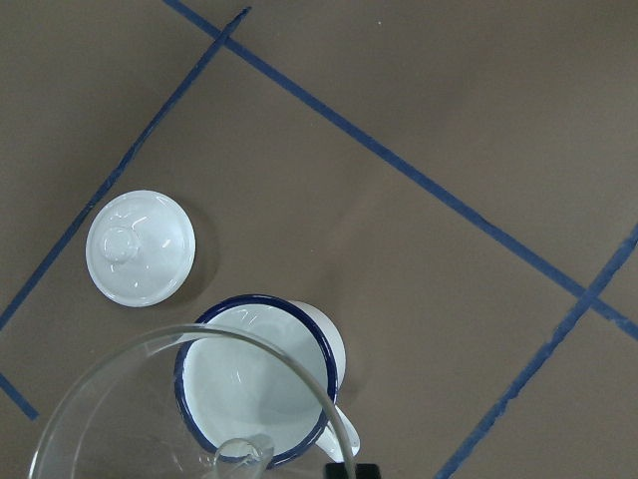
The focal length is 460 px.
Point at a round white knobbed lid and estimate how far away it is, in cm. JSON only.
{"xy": [141, 241], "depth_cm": 40.9}
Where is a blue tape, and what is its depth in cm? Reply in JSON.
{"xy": [621, 254], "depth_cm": 36.3}
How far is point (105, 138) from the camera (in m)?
0.46
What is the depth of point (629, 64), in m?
0.38
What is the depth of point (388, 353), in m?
0.39
